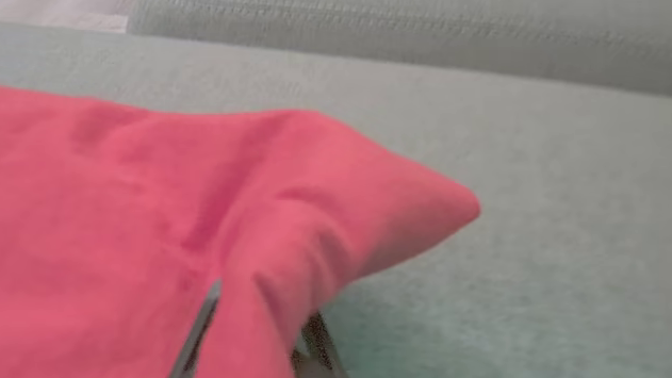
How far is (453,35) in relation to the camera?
40.8cm

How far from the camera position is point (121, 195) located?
120 millimetres

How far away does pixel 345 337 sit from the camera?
0.455 feet

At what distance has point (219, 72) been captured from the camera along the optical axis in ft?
0.851

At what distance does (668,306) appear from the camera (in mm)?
161

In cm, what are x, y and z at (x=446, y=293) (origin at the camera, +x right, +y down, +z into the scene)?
(3.1, 3.0, 15.4)

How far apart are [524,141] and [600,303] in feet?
0.278

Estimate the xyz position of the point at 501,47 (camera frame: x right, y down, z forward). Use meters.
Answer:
(0.114, -0.098, 0.407)

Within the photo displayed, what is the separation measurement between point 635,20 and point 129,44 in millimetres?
340

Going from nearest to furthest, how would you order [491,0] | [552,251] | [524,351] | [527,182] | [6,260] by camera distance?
[6,260] < [524,351] < [552,251] < [527,182] < [491,0]

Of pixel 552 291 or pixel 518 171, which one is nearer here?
pixel 552 291

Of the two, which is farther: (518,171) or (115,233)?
(518,171)

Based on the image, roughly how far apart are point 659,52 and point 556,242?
0.292 metres

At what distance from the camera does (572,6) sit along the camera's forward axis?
411 mm

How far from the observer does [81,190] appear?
12.0 centimetres

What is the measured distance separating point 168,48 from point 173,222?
0.635 ft

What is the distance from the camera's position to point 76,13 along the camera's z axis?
1106mm

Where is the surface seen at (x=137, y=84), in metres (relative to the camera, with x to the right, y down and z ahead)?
(-0.092, -0.049, 0.241)

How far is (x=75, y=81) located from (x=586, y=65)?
339mm

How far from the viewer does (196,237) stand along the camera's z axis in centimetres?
11.6

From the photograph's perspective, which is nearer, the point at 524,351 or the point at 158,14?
the point at 524,351

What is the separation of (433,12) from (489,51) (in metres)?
0.049

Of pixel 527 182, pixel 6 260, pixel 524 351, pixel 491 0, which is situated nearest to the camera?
pixel 6 260
